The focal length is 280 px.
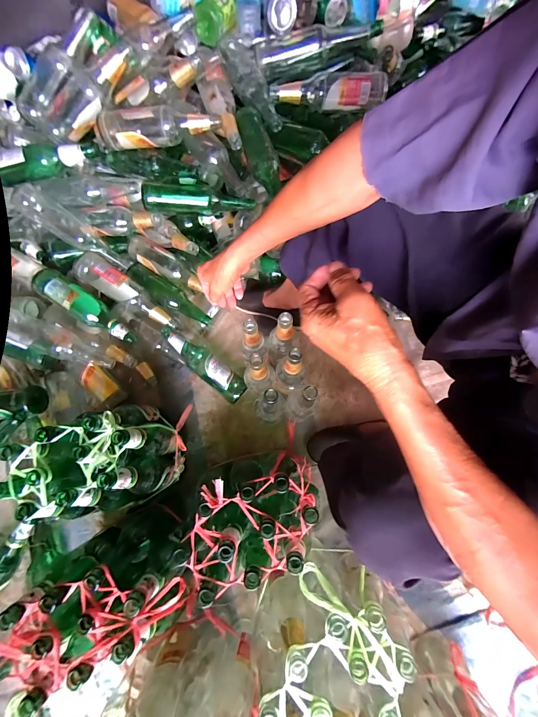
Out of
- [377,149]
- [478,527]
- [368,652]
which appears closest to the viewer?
[478,527]

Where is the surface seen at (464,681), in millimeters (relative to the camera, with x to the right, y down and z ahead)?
(341, 563, 482)

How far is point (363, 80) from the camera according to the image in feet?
1.977

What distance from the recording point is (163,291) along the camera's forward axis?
0.704 metres

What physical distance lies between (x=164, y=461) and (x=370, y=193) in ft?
1.995

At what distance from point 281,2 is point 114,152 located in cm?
48.4

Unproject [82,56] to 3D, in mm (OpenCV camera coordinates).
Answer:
(-402, -650, 595)

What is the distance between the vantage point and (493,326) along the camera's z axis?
35.4 cm

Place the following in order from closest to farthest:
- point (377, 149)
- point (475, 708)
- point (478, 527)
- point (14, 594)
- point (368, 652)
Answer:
1. point (478, 527)
2. point (377, 149)
3. point (368, 652)
4. point (475, 708)
5. point (14, 594)

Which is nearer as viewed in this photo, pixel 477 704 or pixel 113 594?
pixel 113 594

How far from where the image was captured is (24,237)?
2.205 ft

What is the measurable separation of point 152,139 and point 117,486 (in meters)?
0.717

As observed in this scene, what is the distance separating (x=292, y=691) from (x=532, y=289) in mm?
590

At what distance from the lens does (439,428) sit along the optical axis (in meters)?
0.225

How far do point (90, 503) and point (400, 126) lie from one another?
67.5 cm

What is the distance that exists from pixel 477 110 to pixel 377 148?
80 millimetres

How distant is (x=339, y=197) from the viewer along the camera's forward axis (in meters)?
0.321

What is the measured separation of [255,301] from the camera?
755 millimetres

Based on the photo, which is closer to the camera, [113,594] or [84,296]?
[113,594]

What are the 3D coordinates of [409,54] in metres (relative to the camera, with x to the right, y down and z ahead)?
(0.401, -0.869, 0.789)

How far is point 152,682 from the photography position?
0.456 metres

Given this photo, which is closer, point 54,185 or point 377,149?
point 377,149

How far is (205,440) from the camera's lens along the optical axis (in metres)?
0.709
